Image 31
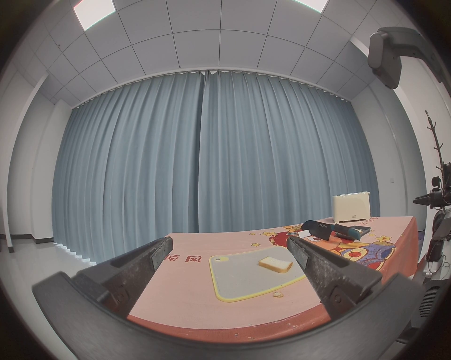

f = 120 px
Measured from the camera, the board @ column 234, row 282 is 0.22 m away.
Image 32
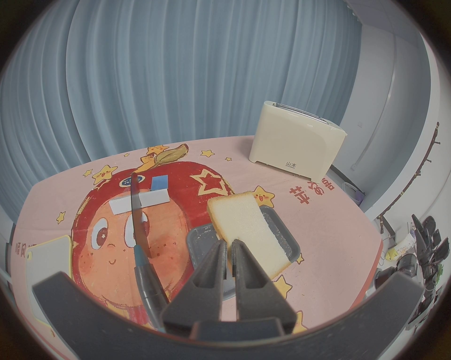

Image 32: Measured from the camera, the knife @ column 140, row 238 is 0.12 m away.
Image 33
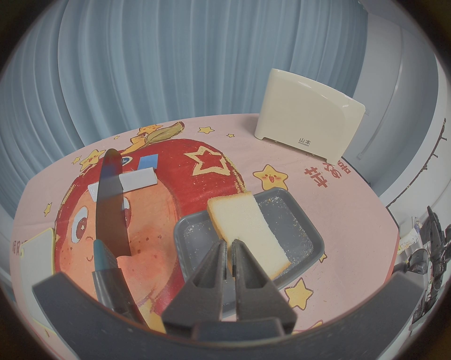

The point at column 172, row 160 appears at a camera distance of 0.21 m.
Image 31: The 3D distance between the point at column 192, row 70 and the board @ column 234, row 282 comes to 2.41 m.
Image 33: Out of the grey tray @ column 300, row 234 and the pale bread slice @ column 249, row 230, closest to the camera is the pale bread slice.
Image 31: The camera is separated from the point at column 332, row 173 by 1.34 m.
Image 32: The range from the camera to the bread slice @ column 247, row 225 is 0.09 m.
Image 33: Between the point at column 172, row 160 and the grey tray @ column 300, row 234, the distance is 0.23 m.
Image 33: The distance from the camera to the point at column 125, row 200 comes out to 0.15 m.
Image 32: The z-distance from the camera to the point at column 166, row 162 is 0.32 m.
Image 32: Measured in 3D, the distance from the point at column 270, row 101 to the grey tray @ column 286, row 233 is 0.35 m.
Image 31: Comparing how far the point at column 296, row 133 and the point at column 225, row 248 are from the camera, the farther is the point at column 296, row 133.
